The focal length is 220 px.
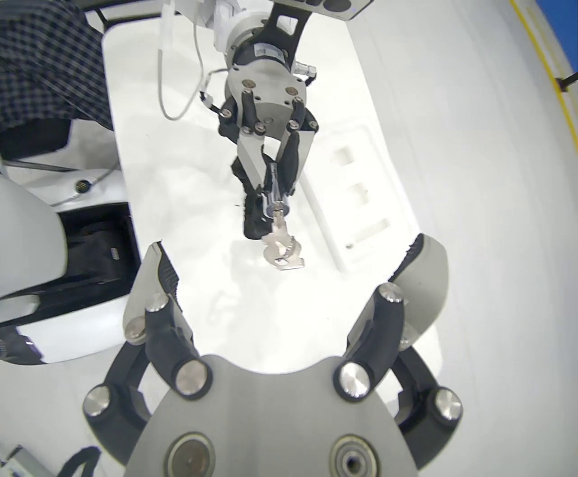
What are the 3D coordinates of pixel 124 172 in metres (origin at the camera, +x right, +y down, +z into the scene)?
(-0.328, -0.115, 0.431)

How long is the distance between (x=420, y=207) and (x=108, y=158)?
1.609 m

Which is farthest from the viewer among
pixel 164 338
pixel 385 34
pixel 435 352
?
pixel 385 34

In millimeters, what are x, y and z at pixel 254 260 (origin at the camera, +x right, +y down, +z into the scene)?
(-63, 69, 464)

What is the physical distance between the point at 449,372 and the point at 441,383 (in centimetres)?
8.2

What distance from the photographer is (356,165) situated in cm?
48.8

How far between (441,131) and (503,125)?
1.893 ft

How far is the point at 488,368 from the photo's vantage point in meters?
1.188

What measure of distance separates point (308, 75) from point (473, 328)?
164.5cm

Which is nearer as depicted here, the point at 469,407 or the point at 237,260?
the point at 237,260

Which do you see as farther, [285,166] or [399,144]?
[399,144]

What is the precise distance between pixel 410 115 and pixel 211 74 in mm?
1294

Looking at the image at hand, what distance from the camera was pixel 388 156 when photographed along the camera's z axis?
0.503m

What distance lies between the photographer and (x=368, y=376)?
0.060 meters

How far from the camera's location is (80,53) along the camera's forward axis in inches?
17.69

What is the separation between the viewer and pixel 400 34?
1.340 meters

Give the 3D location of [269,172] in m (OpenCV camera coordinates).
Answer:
(-0.012, -0.045, 0.173)

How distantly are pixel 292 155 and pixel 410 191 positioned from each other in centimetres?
129.7

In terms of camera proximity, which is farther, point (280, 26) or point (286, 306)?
point (286, 306)

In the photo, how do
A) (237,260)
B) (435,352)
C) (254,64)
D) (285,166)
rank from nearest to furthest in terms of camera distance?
(285,166) < (254,64) < (237,260) < (435,352)

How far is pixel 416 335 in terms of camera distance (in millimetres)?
78

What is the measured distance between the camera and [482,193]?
1.312 meters

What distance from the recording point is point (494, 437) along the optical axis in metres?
1.152
